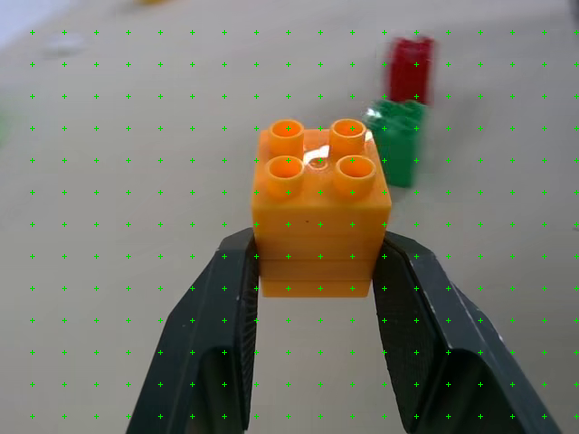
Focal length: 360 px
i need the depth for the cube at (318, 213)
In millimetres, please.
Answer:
83 mm
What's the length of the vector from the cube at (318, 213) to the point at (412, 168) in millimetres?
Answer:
137 mm
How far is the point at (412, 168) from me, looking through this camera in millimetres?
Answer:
202 mm
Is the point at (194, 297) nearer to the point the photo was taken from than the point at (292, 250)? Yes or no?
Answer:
yes
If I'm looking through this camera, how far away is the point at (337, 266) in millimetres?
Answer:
95 mm
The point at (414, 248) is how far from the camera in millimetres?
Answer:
84 mm
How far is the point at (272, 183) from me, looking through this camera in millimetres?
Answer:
82 mm
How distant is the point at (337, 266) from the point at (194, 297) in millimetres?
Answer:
41 mm
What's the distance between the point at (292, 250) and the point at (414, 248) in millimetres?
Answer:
30 mm
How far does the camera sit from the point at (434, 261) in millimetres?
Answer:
76 mm
